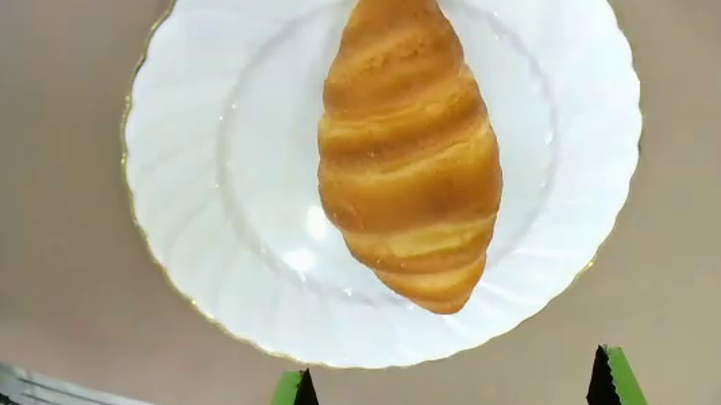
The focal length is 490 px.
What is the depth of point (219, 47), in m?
0.16
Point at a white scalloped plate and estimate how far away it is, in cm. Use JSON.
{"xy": [226, 105], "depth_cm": 17.3}
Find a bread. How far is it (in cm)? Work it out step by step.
Pixel: (408, 173)
Edge pixels: (319, 143), (496, 143)
Apparent span = 496 - 319 = 177 px
Physical span ~ 6.4 cm
Depth = focal length * physical span / apparent span = 490 * 6.4 / 177 = 17.7 cm
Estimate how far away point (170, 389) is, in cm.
27.1
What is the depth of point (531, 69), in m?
0.19
